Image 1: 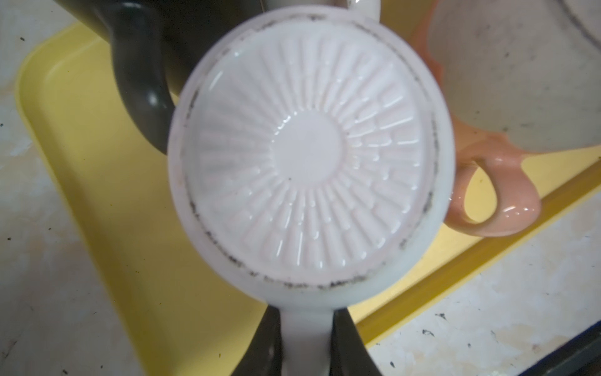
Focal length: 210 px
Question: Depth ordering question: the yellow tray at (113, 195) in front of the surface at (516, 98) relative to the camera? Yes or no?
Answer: no

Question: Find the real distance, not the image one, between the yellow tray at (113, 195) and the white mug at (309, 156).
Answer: 15.8 centimetres

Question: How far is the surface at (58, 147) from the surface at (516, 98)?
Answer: 25.3 centimetres

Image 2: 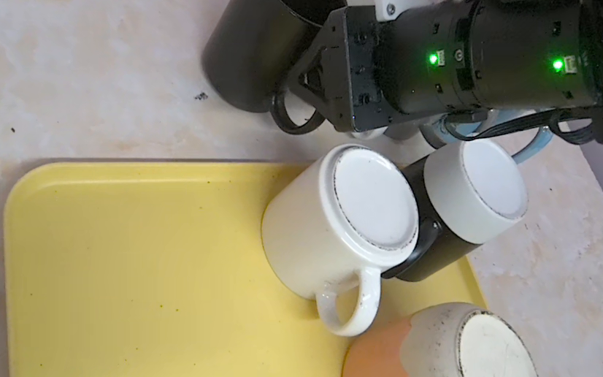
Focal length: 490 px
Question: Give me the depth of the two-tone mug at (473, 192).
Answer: 35.7 centimetres

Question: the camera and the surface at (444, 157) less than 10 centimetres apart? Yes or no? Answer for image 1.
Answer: yes

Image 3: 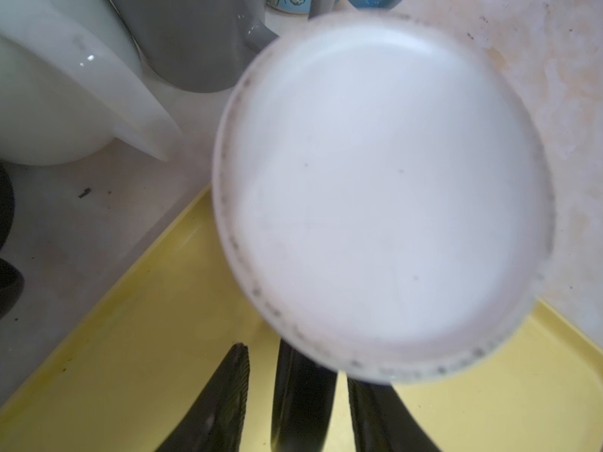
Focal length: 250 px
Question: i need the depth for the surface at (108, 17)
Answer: 9.9 centimetres

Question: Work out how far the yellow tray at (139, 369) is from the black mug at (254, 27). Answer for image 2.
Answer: 22.8 centimetres

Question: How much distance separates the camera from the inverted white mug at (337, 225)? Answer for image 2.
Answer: 30.7 centimetres

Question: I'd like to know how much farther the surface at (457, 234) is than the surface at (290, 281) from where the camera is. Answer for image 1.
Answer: 8.5 centimetres

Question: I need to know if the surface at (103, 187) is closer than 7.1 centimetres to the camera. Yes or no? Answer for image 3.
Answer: no

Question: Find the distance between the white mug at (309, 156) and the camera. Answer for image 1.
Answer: 6.6 centimetres

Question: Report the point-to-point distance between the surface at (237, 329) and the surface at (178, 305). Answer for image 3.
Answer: 3.3 centimetres

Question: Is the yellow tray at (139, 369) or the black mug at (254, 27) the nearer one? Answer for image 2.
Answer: the yellow tray

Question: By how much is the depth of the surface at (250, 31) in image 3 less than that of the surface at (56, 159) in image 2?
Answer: 18.5 centimetres

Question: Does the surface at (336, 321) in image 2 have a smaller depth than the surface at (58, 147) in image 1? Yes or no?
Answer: no

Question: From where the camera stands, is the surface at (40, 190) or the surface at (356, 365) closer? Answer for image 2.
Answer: the surface at (40, 190)

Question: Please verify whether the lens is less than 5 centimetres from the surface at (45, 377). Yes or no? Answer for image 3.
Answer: no

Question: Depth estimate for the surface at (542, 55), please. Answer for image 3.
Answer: 20.4 centimetres

